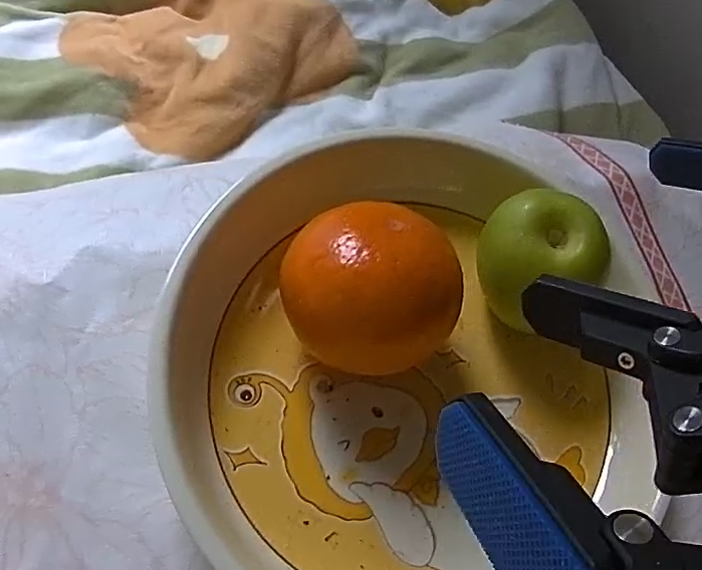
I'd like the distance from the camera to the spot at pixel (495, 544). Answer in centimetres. 9 centimetres
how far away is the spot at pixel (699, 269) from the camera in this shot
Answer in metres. 0.29 metres
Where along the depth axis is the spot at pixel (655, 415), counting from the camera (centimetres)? 12 centimetres
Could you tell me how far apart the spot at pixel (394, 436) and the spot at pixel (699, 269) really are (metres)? 0.20 metres
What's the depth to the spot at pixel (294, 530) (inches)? 8 inches
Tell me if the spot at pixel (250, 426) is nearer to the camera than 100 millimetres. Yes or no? No
